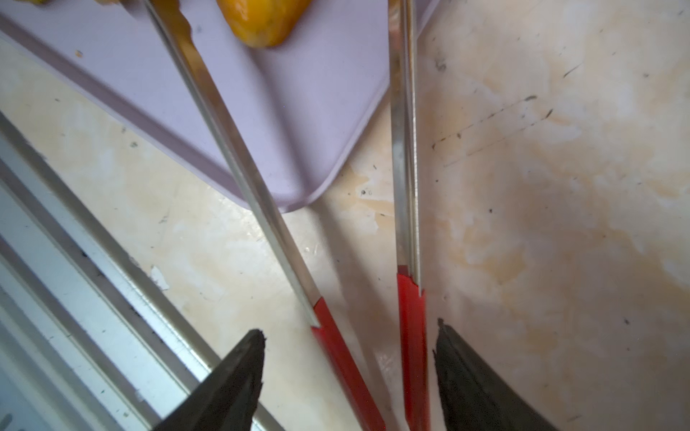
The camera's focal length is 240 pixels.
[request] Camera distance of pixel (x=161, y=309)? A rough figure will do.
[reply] ~13 centimetres.
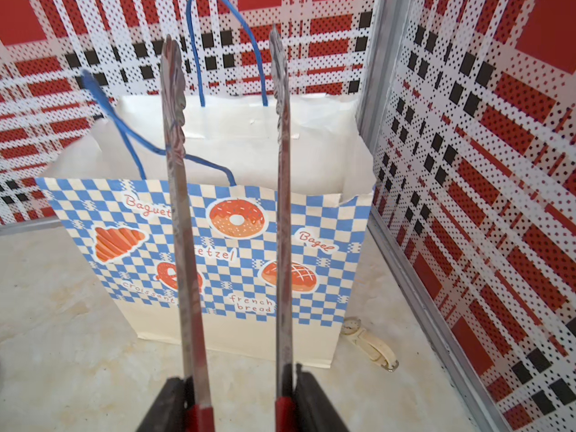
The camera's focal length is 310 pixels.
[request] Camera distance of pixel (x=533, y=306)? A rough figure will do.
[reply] ~37 centimetres.
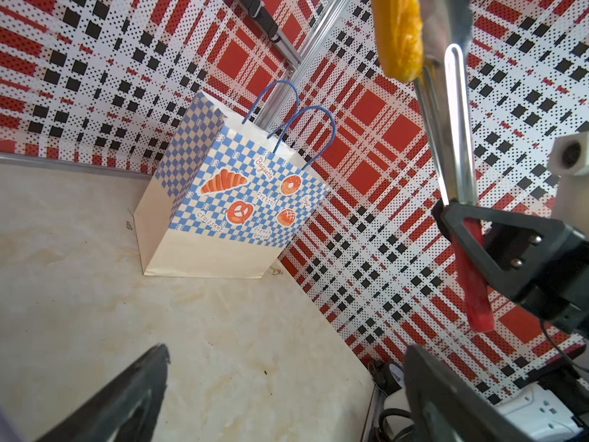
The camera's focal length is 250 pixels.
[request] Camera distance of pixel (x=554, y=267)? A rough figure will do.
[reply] ~19 centimetres.
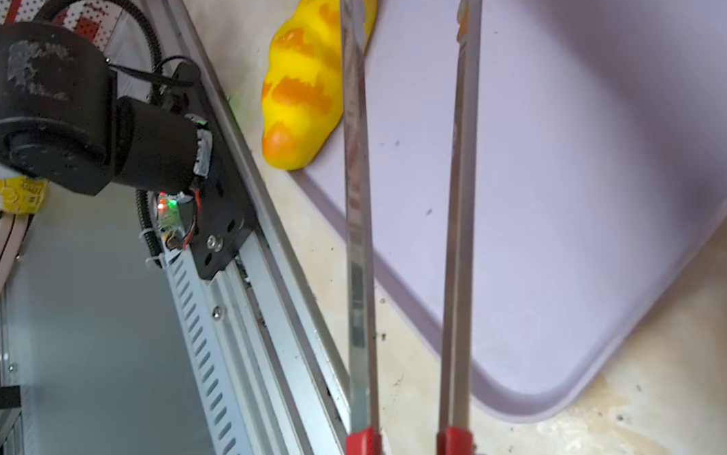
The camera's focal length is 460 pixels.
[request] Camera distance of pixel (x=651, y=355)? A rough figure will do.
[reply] ~16 centimetres.
